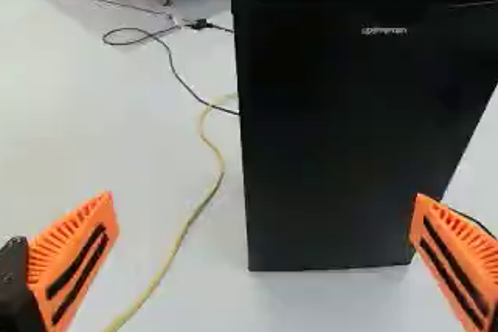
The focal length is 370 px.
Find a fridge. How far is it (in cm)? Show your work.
Position in the image: (365, 127)
Edges: (238, 97), (495, 88)
Apparent size = √((495 − 238)² + (97 − 88)²) = 257 px
True size ≈ 44.9 cm
Distance = focal length × true size ÷ apparent size = 370 × 44.9 ÷ 257 = 64.6 cm
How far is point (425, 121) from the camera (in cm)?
69.0
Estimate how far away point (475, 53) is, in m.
0.599
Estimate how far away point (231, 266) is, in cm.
102.8
